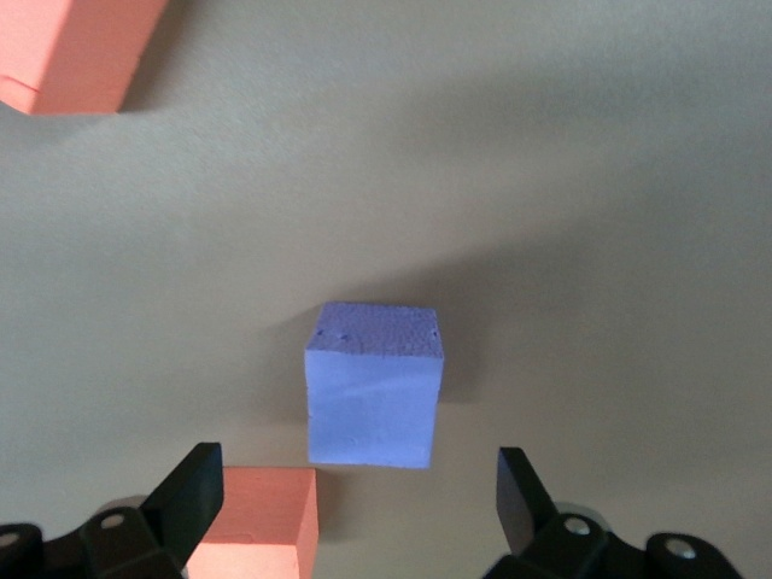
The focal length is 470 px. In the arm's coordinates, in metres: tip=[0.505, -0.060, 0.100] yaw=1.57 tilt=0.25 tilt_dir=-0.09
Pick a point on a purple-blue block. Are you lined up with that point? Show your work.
Purple-blue block: at (374, 356)
Going straight down, the gripper lands at: (369, 395)
Gap right in the picture ≈ 0.003 m
Gap up in the picture ≈ 0.020 m
Picture right, in the arm's axes = (cos(yaw), sin(yaw)) = (cos(1.57), sin(1.57)) = (0.001, 1.000)
Picture up, in the arm's axes = (-sin(yaw), cos(yaw)) = (-1.000, 0.001)
Move = gap right × picture right + gap up × picture up = 0.003 × (0.001, 1.000) + 0.020 × (-1.000, 0.001) = (-0.020, 0.003) m
New position = tip + move = (0.505, -0.060) + (-0.020, 0.003) = (0.485, -0.057) m
Length of the move = √((-0.020)² + 0.003²) = 0.02022 m
Lined up (within 0.02 m)? 0.02022 ≥ 0.02, so no
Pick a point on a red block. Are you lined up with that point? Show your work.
Red block: at (263, 533)
Going straight down, the gripper lands at: (369, 395)
Gap right in the picture ≈ -0.062 m
Gap up in the picture ≈ -0.094 m
Picture right, in the arm's axes = (cos(yaw), sin(yaw)) = (cos(1.57), sin(1.57)) = (0.001, 1.000)
Picture up, in the arm's axes = (-sin(yaw), cos(yaw)) = (-1.000, 0.001)
Move = gap right × picture right + gap up × picture up = -0.062 × (0.001, 1.000) + (-0.094) × (-1.000, 0.001) = (0.094, -0.062) m
New position = tip + move = (0.505, -0.060) + (0.094, -0.062) = (0.599, -0.122) m
Length of the move = √(0.094² + (-0.062)²) = 0.113 m
Lined up (within 0.02 m)? 0.113 ≥ 0.02, so no
